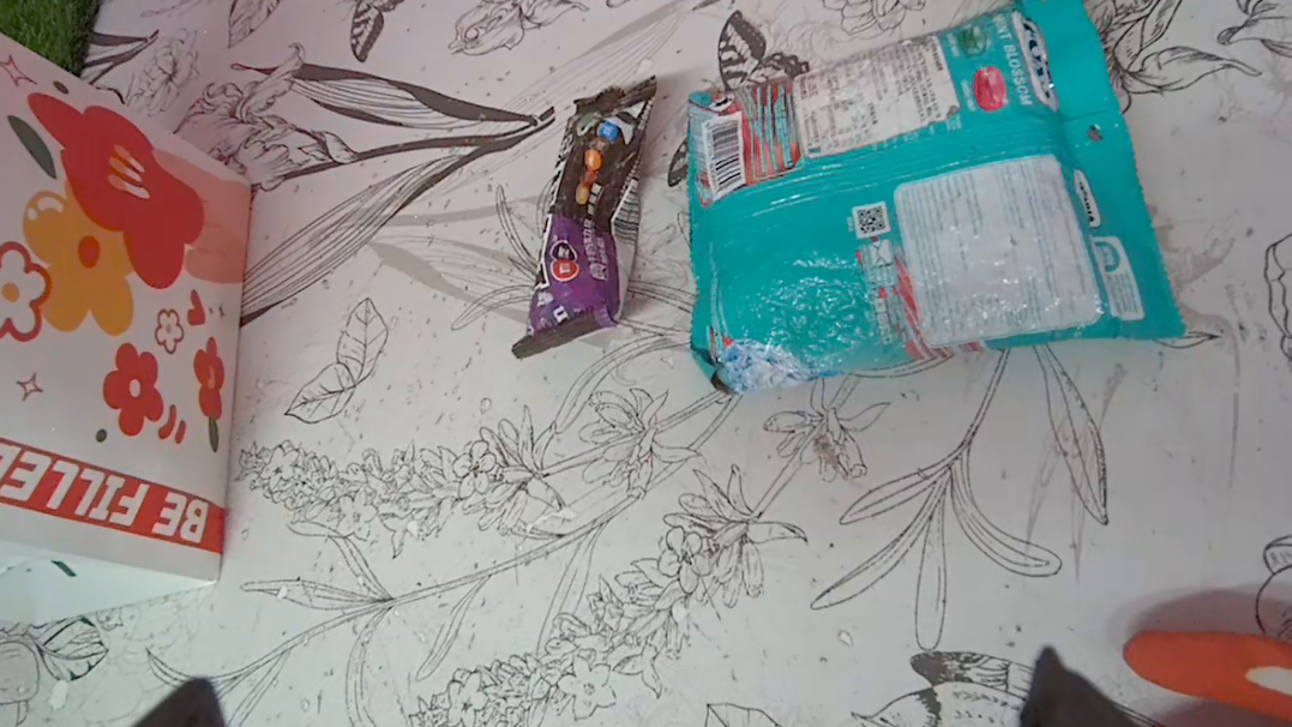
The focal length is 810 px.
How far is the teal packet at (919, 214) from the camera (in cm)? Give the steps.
True size: about 16.7 cm
Edge pixels: (695, 278), (1132, 155)
Size in the image = sqrt((1132 - 695)^2 + (278 - 155)^2) = 454 px
Depth = focal length * true size / size in the image = 810 * 16.7 / 454 = 29.8 cm
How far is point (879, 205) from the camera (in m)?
0.31
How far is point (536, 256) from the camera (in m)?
0.39
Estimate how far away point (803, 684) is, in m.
0.28
